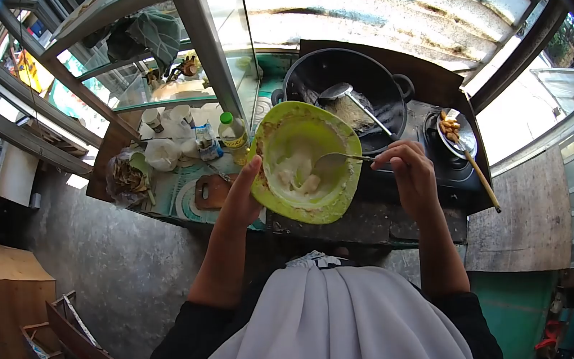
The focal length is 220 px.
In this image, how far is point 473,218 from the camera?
1527 millimetres

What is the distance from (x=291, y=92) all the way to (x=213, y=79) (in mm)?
256

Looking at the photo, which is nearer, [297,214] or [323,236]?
[297,214]

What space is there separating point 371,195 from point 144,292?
1802 millimetres

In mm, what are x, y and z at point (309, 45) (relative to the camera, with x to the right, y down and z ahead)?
(79, -457, 654)

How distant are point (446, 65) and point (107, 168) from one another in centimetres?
140.4

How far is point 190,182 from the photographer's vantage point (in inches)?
28.58

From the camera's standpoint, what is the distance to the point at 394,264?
4.612 ft

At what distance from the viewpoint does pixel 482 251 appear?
129.7 cm

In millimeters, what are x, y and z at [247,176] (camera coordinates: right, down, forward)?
(-50, -4, 276)

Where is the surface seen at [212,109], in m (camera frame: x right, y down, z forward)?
(-0.291, -0.276, 0.804)

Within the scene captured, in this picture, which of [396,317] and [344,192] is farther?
[344,192]

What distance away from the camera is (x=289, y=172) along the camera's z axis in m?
0.349

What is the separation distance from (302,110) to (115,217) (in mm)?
2078

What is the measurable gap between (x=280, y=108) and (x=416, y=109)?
696 mm

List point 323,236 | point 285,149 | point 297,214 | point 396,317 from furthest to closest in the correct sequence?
1. point 323,236
2. point 285,149
3. point 297,214
4. point 396,317

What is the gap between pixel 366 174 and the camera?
705mm

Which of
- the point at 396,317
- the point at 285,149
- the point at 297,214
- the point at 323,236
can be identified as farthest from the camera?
the point at 323,236

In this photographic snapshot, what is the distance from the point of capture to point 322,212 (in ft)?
1.053

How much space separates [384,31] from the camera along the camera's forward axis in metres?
0.571

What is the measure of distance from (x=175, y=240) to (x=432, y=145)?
1664 mm

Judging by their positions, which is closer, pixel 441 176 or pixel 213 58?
pixel 213 58

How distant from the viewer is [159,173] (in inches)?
29.77
